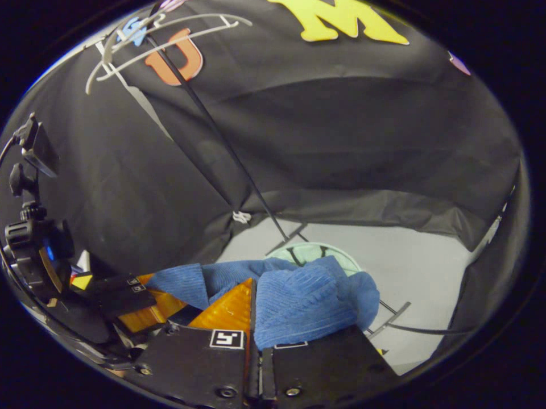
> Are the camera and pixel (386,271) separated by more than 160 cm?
No.
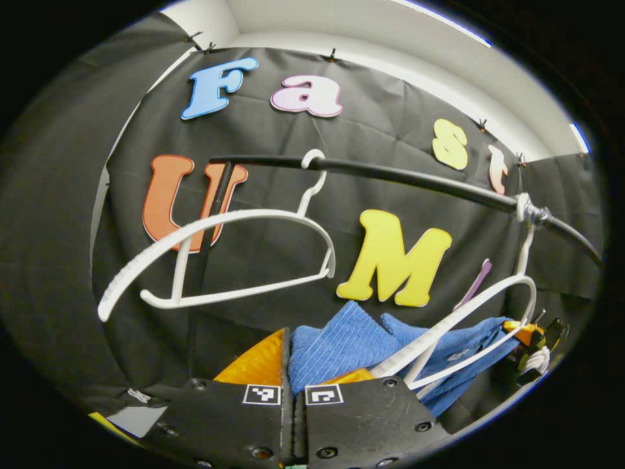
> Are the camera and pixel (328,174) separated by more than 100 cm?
No.
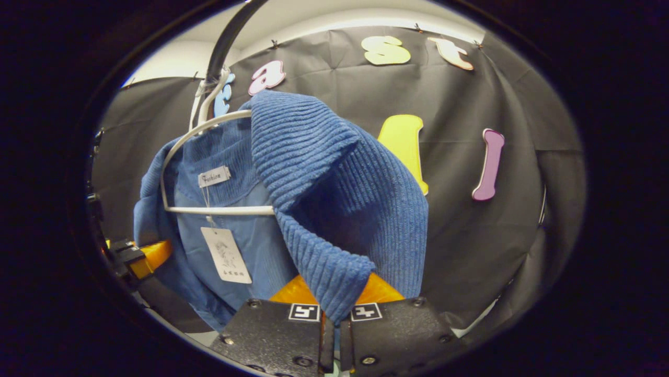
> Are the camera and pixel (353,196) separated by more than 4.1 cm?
Yes.
